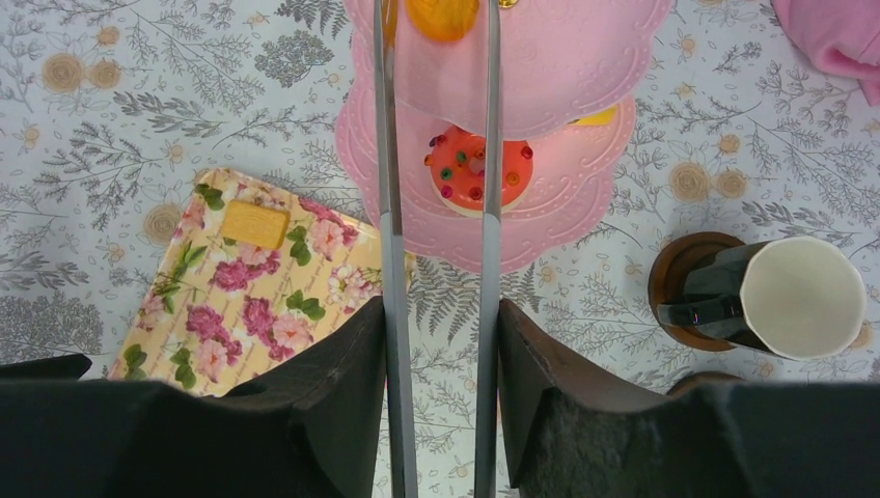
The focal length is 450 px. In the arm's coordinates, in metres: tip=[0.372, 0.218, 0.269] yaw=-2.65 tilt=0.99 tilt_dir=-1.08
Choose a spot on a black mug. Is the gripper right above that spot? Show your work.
Black mug: pixel (774, 300)
Going straight down, the gripper lands at: (444, 306)
Error right in the image ~ 0.219 m
Error up in the image ~ 0.003 m
Image right, in the arm's axes = (cos(yaw), sin(yaw)) = (cos(-2.65), sin(-2.65)) = (-0.882, -0.472)
Image up, in the arm's axes = (-sin(yaw), cos(yaw)) = (0.472, -0.882)
Move = error right * image right + error up * image up = 0.219 * (-0.882, -0.472) + 0.003 * (0.472, -0.882) = (-0.192, -0.106) m
Goal = tip + move = (0.372, 0.218) + (-0.192, -0.106) = (0.180, 0.112) m
Distance to move = sqrt((-0.192)**2 + (-0.106)**2) = 0.219 m
Lined up (within 0.02 m)? 0.219 >= 0.02, so no
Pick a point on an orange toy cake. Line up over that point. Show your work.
Orange toy cake: pixel (457, 158)
Going straight down, the gripper lands at: (444, 306)
Error right in the image ~ 0.008 m
Error up in the image ~ 0.093 m
Image right, in the arm's axes = (cos(yaw), sin(yaw)) = (cos(-2.65), sin(-2.65)) = (-0.882, -0.472)
Image up, in the arm's axes = (-sin(yaw), cos(yaw)) = (0.472, -0.882)
Move = error right * image right + error up * image up = 0.008 * (-0.882, -0.472) + 0.093 * (0.472, -0.882) = (0.037, -0.086) m
Goal = tip + move = (0.372, 0.218) + (0.037, -0.086) = (0.409, 0.132) m
Distance to move = sqrt(0.037**2 + (-0.086)**2) = 0.094 m
Lined up to begin with (within 0.02 m)? 0.094 >= 0.02, so no
